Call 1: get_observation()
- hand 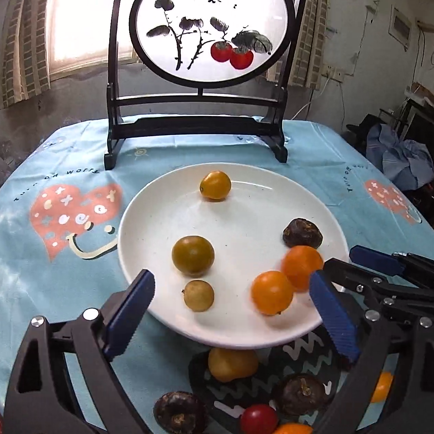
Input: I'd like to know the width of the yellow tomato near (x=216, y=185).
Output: approximately 4.2cm
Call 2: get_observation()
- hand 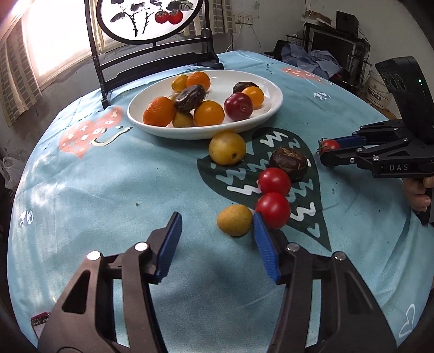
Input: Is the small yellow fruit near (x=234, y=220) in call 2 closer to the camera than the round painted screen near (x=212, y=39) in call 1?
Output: yes
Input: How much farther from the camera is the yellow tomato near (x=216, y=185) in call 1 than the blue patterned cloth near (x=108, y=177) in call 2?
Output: 10.1cm
